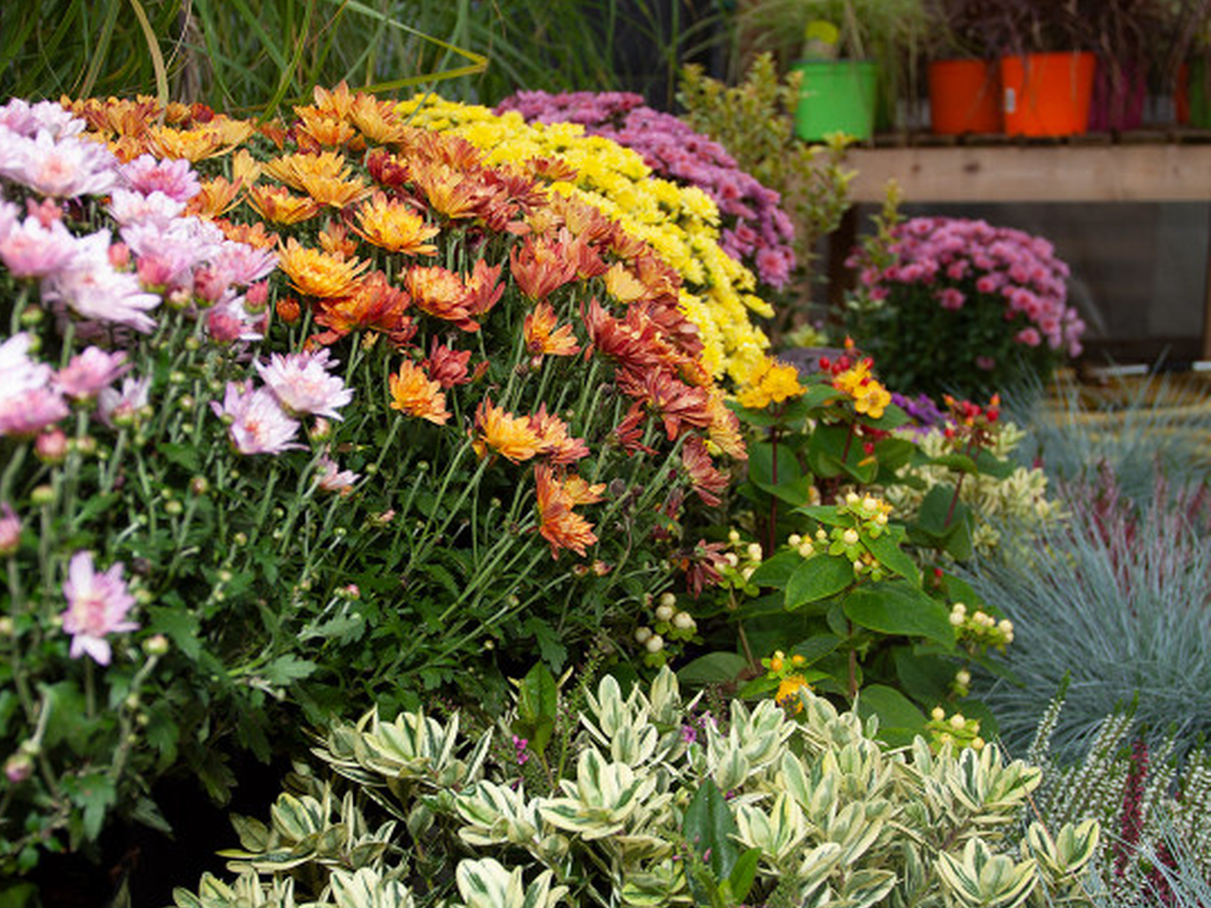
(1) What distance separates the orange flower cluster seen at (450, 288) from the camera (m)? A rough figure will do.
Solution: 0.9 m.
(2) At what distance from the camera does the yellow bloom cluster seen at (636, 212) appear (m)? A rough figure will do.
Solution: 1.3 m.
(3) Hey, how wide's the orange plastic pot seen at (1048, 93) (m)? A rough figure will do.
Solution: 0.1 m.
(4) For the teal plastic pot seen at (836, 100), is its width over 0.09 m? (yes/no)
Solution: Yes.
